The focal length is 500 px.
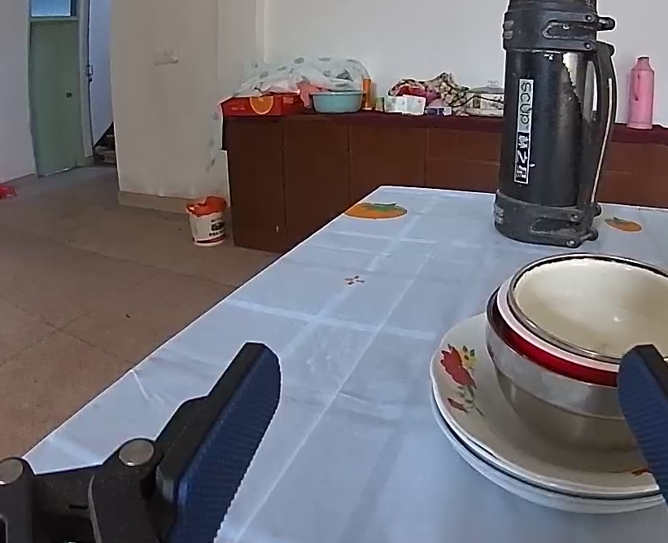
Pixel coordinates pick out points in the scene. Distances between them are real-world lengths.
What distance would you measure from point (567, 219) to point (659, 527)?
40.3 cm

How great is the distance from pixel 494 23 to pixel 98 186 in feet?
12.942

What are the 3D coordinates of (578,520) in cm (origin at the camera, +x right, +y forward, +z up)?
(10.6, 19.5, -12.2)

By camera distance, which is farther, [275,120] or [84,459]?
[275,120]

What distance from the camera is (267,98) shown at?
2516mm

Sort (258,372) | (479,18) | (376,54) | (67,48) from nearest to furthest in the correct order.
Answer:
(258,372), (479,18), (376,54), (67,48)

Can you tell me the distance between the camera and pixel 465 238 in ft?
1.853

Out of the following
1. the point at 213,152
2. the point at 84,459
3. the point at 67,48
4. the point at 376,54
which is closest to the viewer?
the point at 84,459

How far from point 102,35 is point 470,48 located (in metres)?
4.699

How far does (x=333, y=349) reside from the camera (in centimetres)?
36.6

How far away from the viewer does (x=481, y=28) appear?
7.520 ft

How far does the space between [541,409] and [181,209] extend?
3.648m

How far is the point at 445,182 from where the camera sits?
7.508ft

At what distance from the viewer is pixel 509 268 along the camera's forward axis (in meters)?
0.478

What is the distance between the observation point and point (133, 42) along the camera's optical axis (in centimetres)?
337.8

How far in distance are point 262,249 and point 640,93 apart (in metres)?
2.200

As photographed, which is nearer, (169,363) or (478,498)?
(478,498)

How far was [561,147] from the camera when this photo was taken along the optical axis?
0.493 meters

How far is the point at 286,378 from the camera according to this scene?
1.096 ft

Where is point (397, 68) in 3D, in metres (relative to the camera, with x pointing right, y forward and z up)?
(0.321, 2.576, 1.107)

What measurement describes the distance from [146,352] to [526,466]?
6.396ft

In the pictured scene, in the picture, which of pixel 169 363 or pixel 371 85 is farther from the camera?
pixel 371 85

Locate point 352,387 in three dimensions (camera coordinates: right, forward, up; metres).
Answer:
(0.010, 0.320, -0.075)
